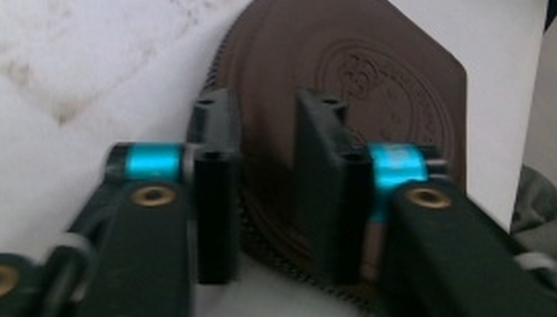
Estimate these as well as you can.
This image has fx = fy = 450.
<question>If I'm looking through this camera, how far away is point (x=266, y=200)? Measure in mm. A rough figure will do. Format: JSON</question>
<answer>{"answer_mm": 108}</answer>
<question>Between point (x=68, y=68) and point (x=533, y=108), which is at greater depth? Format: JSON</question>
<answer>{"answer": "point (x=533, y=108)"}</answer>
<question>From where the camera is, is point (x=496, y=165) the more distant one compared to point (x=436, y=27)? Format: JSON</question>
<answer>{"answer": false}</answer>
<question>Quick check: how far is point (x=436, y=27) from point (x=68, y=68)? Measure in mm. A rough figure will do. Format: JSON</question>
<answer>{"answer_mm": 189}</answer>
